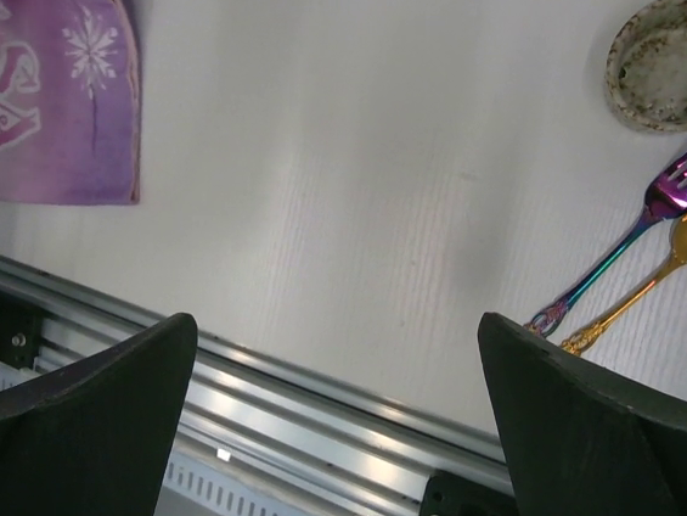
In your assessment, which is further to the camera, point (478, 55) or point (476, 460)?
point (476, 460)

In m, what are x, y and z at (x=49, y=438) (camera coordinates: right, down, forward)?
(-0.047, 0.029, 0.075)

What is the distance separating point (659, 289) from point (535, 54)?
166 mm

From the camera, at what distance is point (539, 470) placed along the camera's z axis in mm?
104

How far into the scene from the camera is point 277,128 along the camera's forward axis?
1.210ft

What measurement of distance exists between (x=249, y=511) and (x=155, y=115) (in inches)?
13.83

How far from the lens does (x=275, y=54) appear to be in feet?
1.191

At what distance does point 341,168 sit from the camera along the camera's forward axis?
0.354m

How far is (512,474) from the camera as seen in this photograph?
4.76 inches

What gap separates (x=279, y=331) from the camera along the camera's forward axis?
1.265 feet

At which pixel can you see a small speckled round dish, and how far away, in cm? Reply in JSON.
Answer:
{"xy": [673, 60], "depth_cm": 27.2}

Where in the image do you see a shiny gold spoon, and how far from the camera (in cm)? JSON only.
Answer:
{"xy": [676, 263], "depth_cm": 28.3}

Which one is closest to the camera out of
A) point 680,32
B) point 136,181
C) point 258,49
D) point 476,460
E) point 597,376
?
point 597,376

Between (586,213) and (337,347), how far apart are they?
0.199 metres

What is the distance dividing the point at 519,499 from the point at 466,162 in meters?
0.243

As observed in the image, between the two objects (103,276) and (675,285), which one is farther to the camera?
(103,276)

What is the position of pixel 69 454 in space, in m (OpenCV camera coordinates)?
(-0.046, 0.033, 0.081)

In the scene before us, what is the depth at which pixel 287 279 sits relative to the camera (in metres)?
0.377

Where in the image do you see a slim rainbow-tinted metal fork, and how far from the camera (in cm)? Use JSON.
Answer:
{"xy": [640, 231], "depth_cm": 28.9}

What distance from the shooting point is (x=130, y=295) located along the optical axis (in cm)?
44.1
